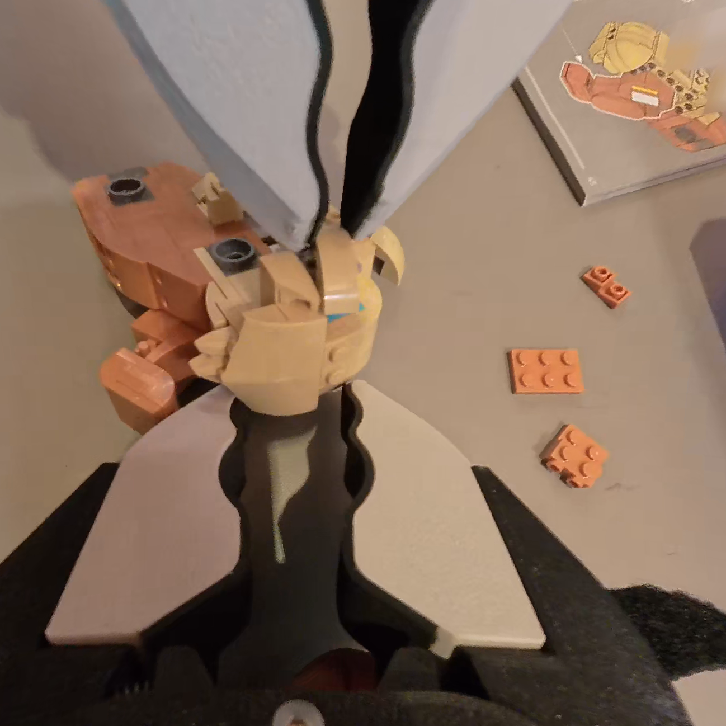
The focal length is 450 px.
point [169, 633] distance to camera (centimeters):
6
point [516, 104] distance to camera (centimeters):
22
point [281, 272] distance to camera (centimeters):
10
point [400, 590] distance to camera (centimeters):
7
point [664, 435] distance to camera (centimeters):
18
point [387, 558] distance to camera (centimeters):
7
